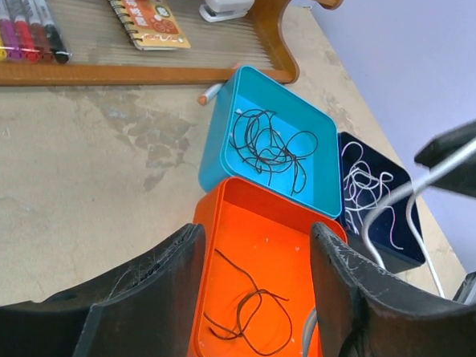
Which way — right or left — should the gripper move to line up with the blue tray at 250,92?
Left

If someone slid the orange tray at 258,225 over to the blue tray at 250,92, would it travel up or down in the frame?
Up

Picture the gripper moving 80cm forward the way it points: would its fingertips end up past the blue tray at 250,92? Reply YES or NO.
YES

